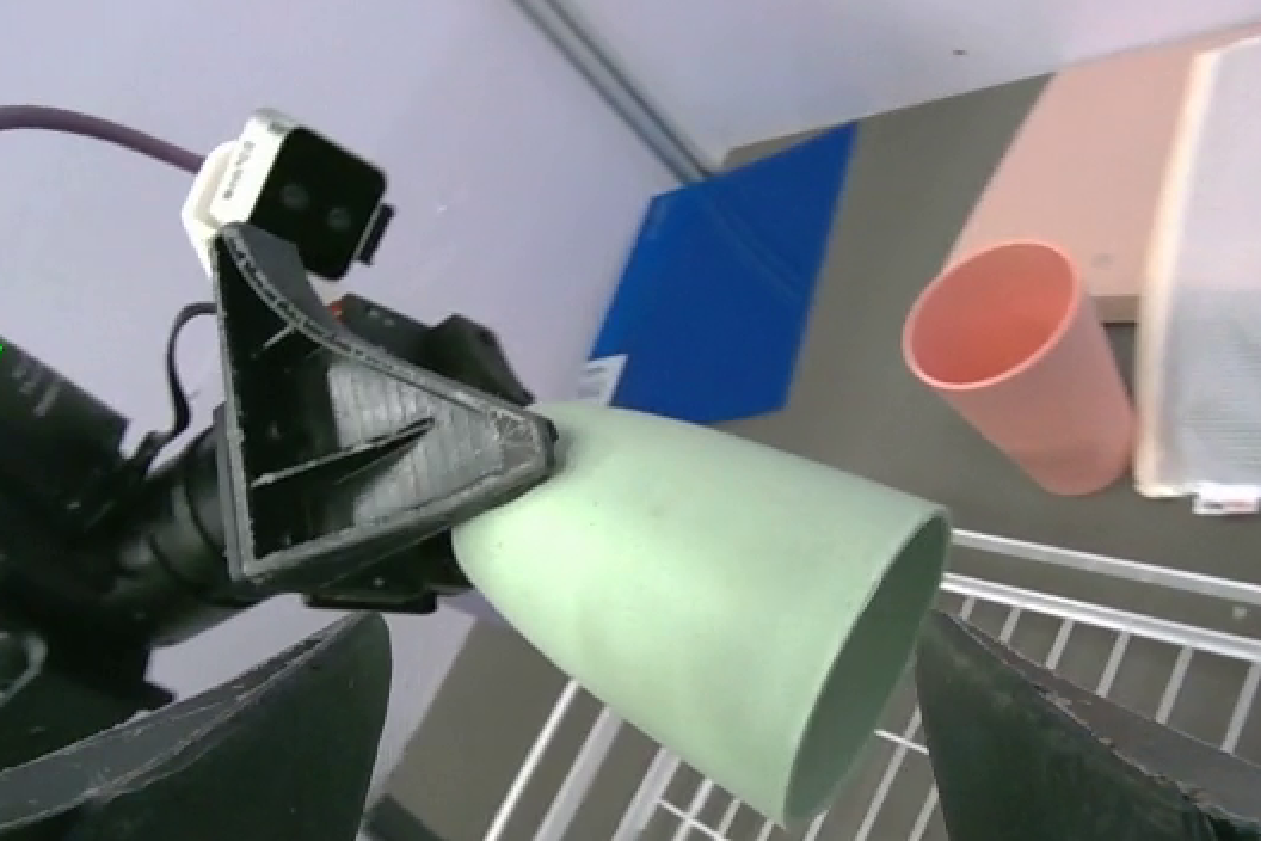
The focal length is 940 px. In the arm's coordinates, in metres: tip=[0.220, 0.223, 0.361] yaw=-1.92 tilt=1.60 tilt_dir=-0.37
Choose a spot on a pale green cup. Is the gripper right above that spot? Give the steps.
Pale green cup: at (736, 591)
Spot straight below the gripper: (800, 736)
Error right in the picture ~ -0.002 m
Error up in the picture ~ 0.026 m
Picture right, in the arm's axes = (cos(yaw), sin(yaw)) = (cos(-1.92), sin(-1.92)) = (-0.342, -0.940)
Picture up, in the arm's axes = (-sin(yaw), cos(yaw)) = (0.940, -0.342)
Move = error right * picture right + error up * picture up = -0.002 * (-0.342, -0.940) + 0.026 * (0.940, -0.342) = (0.025, -0.007) m
Target = tip + move = (0.220, 0.223) + (0.025, -0.007) = (0.245, 0.216) m
Length of the move = sqrt(0.025**2 + (-0.007)**2) = 0.026 m
Lined up (within 0.02 m)? 0.026 >= 0.02, so no
